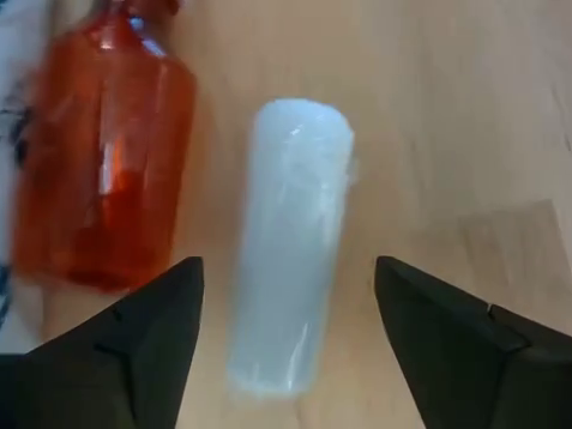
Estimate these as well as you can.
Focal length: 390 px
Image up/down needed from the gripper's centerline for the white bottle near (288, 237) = up
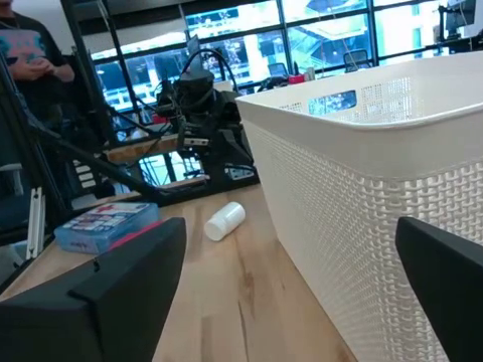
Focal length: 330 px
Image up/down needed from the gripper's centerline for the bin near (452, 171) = up
